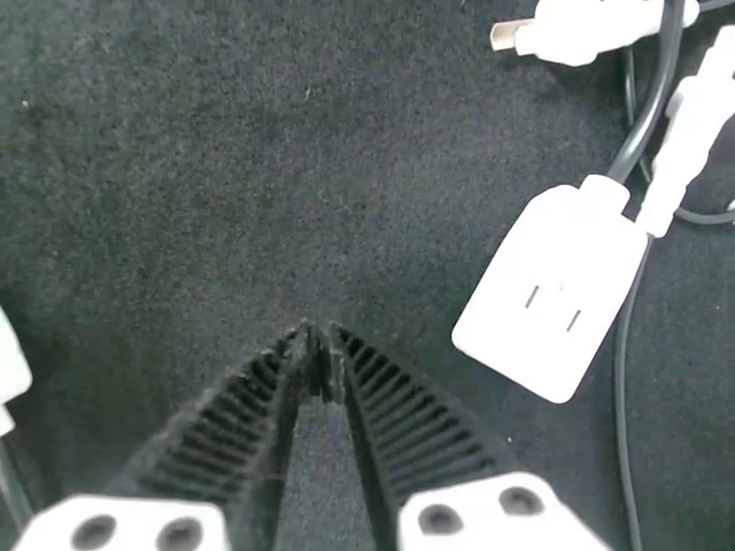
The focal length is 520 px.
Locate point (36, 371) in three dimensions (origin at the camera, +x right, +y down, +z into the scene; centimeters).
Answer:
(-8.9, 2.9, 14.4)

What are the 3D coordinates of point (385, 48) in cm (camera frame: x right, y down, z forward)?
(0.7, -6.1, 14.5)

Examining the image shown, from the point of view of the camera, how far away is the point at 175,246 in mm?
144

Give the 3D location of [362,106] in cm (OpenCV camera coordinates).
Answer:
(0.0, -4.5, 14.5)

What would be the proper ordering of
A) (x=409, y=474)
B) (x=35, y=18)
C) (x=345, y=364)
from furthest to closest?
(x=35, y=18) → (x=345, y=364) → (x=409, y=474)

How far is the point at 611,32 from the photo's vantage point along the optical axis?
0.424 ft

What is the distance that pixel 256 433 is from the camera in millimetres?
94

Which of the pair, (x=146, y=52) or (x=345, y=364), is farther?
(x=146, y=52)

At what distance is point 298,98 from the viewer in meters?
0.14

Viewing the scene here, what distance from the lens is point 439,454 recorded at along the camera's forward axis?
0.09 meters

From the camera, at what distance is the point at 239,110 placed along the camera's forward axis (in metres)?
0.14

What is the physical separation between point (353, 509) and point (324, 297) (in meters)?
0.06

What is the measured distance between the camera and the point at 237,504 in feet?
0.26

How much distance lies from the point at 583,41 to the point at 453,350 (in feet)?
0.28

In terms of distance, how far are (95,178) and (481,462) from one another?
12.2cm

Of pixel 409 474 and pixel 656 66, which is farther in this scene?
pixel 656 66

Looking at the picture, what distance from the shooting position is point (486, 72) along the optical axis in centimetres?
14.6

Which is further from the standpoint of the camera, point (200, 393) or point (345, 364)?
point (200, 393)

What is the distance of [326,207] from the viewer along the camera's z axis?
145 mm

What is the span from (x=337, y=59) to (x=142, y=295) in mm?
84

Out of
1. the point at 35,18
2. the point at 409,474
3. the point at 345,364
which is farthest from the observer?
the point at 35,18

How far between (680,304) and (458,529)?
0.11 meters

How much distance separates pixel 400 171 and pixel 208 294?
0.208ft
